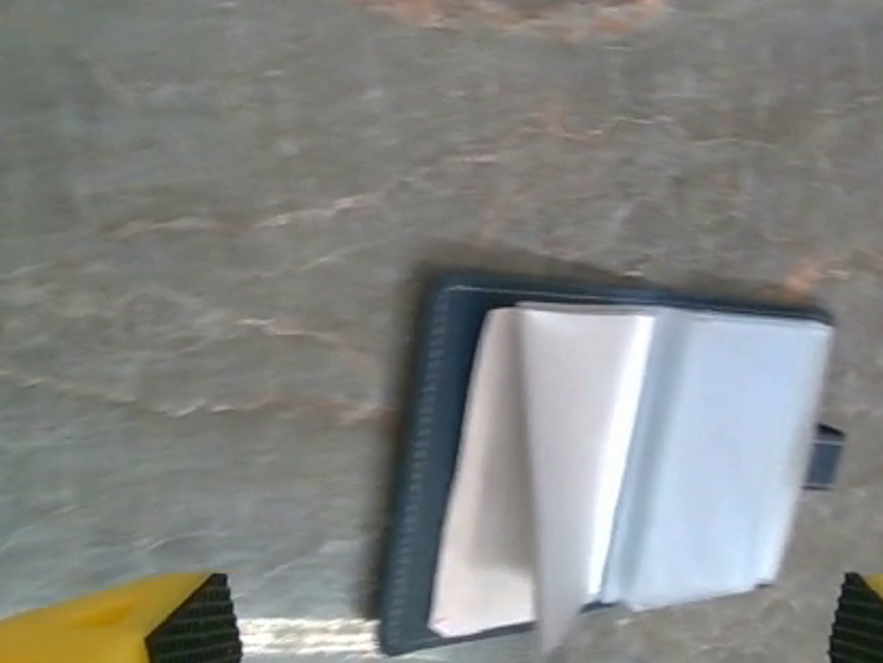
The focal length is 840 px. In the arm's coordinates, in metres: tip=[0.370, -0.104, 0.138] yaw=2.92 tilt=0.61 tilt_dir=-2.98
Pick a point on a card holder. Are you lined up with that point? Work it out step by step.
Card holder: pixel (459, 299)
Going straight down, the gripper lands at: (246, 351)
Gap right in the picture ≈ 0.054 m
Gap up in the picture ≈ 0.006 m
Picture right, in the arm's axes = (cos(yaw), sin(yaw)) = (cos(2.92), sin(2.92)) = (-0.976, 0.220)
Picture up, in the arm's axes = (-sin(yaw), cos(yaw)) = (-0.220, -0.976)
Move = gap right × picture right + gap up × picture up = 0.054 × (-0.976, 0.220) + 0.006 × (-0.220, -0.976) = (-0.054, 0.006) m
Target = tip + move = (0.370, -0.104) + (-0.054, 0.006) = (0.316, -0.098) m
Distance to move = √((-0.054)² + 0.006²) = 0.054 m
Lined up (within 0.02 m)? 0.054 ≥ 0.02, so no
